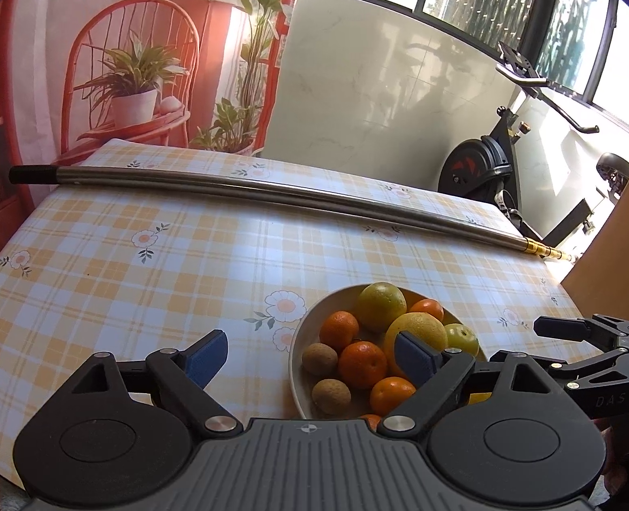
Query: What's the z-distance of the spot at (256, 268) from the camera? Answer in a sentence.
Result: Along the camera's viewing axis, the spot at (256, 268) is 12.4in out.
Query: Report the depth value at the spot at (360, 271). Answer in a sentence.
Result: The estimated depth of the spot at (360, 271) from the camera is 13.9in.
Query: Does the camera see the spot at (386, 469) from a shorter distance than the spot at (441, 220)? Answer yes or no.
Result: yes
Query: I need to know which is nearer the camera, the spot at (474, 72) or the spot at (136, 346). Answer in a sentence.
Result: When the spot at (474, 72) and the spot at (136, 346) are compared by distance to the camera, the closer is the spot at (136, 346).
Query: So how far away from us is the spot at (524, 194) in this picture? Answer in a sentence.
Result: From where the picture was taken, the spot at (524, 194) is about 47.0in away.
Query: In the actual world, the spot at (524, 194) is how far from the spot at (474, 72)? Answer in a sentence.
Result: The vector from the spot at (524, 194) to the spot at (474, 72) has a length of 27.4in.
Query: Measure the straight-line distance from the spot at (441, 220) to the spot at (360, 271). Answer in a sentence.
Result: The spot at (441, 220) and the spot at (360, 271) sit about 7.8in from each other.
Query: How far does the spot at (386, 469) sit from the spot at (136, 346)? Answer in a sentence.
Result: The segment joining the spot at (136, 346) and the spot at (386, 469) has a length of 9.2in.
